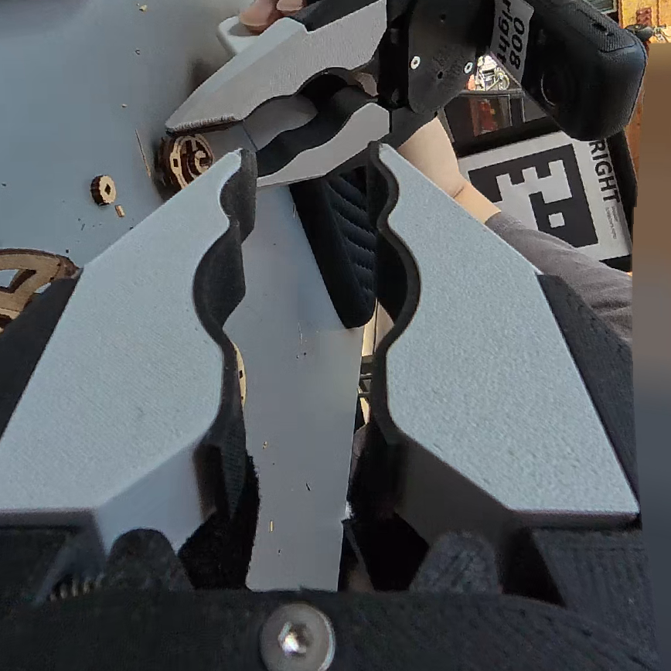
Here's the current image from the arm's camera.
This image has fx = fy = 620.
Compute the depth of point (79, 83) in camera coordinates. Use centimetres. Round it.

19 cm

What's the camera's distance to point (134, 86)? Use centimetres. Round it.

22 cm

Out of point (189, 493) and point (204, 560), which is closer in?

point (189, 493)

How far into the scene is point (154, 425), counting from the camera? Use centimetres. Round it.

8 cm

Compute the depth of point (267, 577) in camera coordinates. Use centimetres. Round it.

30 cm

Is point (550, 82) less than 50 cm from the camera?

yes

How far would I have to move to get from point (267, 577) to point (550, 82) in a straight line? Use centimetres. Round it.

25 cm

